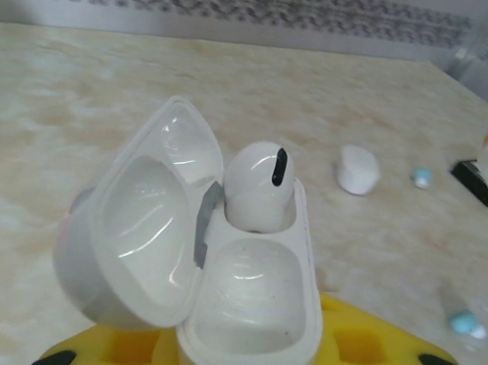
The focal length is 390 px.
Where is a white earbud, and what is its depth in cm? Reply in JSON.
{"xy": [260, 173], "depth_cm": 8.1}
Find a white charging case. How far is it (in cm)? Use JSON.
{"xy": [236, 290], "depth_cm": 6.4}
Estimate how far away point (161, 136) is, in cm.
7.8
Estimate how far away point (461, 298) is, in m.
0.325
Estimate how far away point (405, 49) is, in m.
0.781
